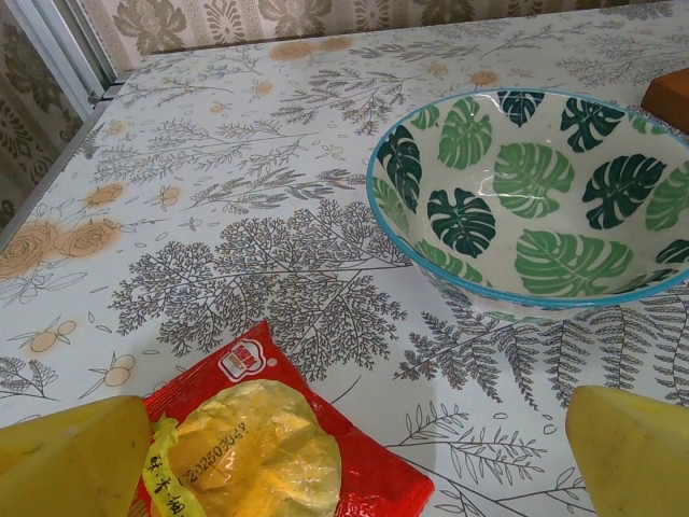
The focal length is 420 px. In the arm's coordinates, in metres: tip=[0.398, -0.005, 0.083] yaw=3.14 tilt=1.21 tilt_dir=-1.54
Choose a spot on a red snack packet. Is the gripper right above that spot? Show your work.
Red snack packet: pixel (381, 487)
Going straight down, the gripper lands at: (371, 480)
Error right in the image ≈ 0.003 m
Error up in the image ≈ -0.002 m
Image right, in the arm's axes = (cos(yaw), sin(yaw)) = (cos(3.14), sin(3.14)) = (-1.000, 0.002)
Image up, in the arm's axes = (-sin(yaw), cos(yaw)) = (-0.002, -1.000)
Move = error right * image right + error up * image up = 0.003 * (-1.000, 0.002) + (-0.002) * (-0.002, -1.000) = (-0.003, 0.002) m
New position = tip + move = (0.398, -0.005) + (-0.003, 0.002) = (0.395, -0.003) m
Distance to move = sqrt((-0.003)^2 + 0.002^2) = 0.004 m
Lined up (within 0.02 m)? 0.004 < 0.02, so yes
